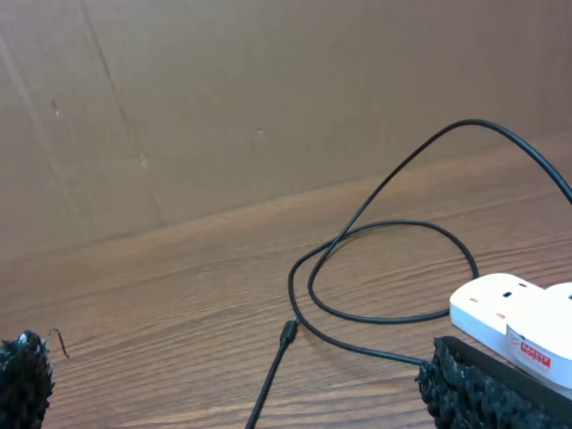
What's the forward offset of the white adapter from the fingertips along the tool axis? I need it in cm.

10.1 centimeters

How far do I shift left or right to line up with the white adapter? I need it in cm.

Right by 18.4 centimeters

